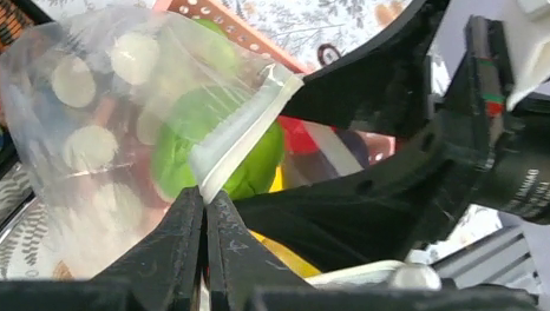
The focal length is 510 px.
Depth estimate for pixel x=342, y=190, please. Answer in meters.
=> 0.21 metres
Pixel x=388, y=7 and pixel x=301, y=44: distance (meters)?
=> 0.21 metres
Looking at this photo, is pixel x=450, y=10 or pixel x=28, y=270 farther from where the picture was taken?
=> Pixel x=450, y=10
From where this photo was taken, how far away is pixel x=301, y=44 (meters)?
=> 0.63 metres
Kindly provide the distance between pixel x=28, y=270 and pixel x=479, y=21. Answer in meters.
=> 0.35 metres
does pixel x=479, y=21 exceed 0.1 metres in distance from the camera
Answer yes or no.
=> Yes
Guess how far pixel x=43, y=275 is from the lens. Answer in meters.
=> 0.38 metres
